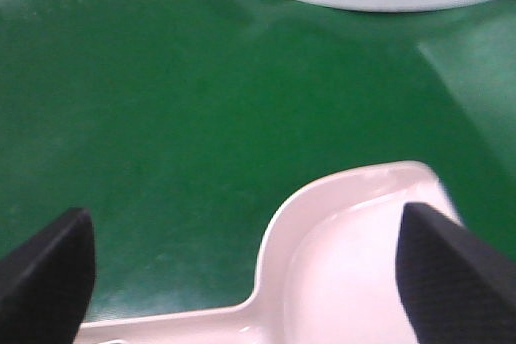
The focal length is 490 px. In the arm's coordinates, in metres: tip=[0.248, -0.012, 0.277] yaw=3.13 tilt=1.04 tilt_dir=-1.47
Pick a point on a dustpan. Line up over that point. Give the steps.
Dustpan: pixel (370, 276)
Where the gripper would land: below the image
Offset right in the image ≈ 0.053 m
Offset up in the image ≈ 0.081 m
Image right, in the arm's axes = (cos(yaw), sin(yaw)) = (cos(3.13), sin(3.13)) = (-1.000, 0.012)
Image up, in the arm's axes = (-sin(yaw), cos(yaw)) = (-0.012, -1.000)
Move = offset right × image right + offset up × image up = 0.053 × (-1.000, 0.012) + 0.081 × (-0.012, -1.000) = (-0.054, -0.080) m
Target = tip + move = (0.248, -0.012) + (-0.054, -0.080) = (0.194, -0.092) m
Distance to move = √((-0.054)² + (-0.080)²) = 0.097 m
Already lined up (within 0.02 m)? 0.097 ≥ 0.02, so no
